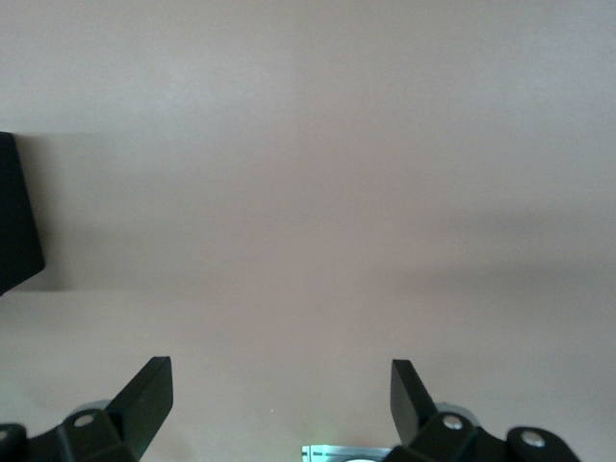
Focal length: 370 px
**How much farther than the point at (168, 83) is the point at (176, 429) from the camera?
A: 15.4 centimeters
B: 33.0 centimeters**
A

**How much farther than the point at (526, 38) is the point at (133, 331) from the camera?
A: 11.6 centimeters
B: 16.4 centimeters**
B

**How far away from the viewer does the point at (63, 145) sit?
A: 55.1 centimeters
B: 25.2 centimeters**
A

**What's the camera's distance to the point at (130, 98)?
A: 29.6 centimeters
B: 52.3 centimeters
C: 92.7 centimeters**
B

